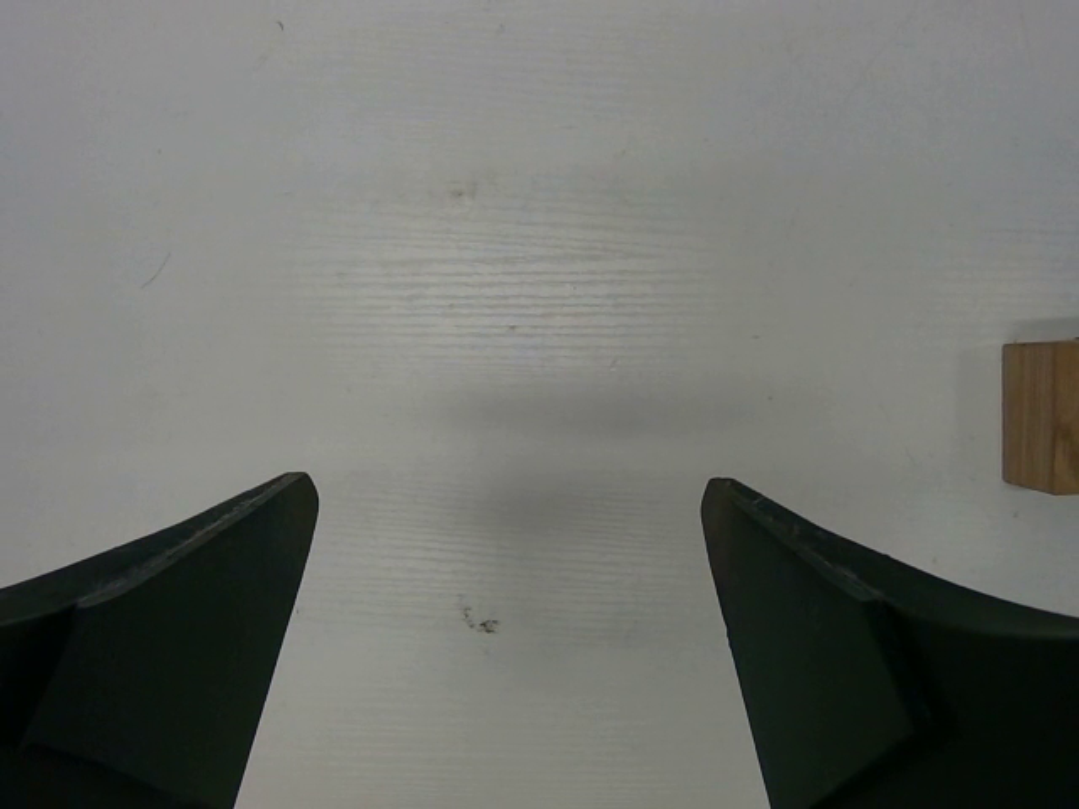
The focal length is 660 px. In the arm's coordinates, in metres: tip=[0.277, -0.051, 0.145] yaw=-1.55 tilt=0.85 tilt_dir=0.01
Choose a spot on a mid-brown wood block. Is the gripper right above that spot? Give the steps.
Mid-brown wood block: at (1039, 369)
Going straight down, the gripper lands at: (519, 443)
Error right in the picture: about 0.203 m
Error up in the picture: about 0.032 m
Picture right, in the arm's axes = (cos(yaw), sin(yaw)) = (cos(-1.55), sin(-1.55)) = (0.021, -1.000)
Picture up, in the arm's axes = (-sin(yaw), cos(yaw)) = (1.000, 0.021)
Move = error right * picture right + error up * picture up = 0.203 * (0.021, -1.000) + 0.032 * (1.000, 0.021) = (0.036, -0.202) m
Target = tip + move = (0.277, -0.051) + (0.036, -0.202) = (0.313, -0.253) m
Length of the move = sqrt(0.036^2 + (-0.202)^2) = 0.205 m
Lined up (within 0.02 m)? 0.205 >= 0.02, so no
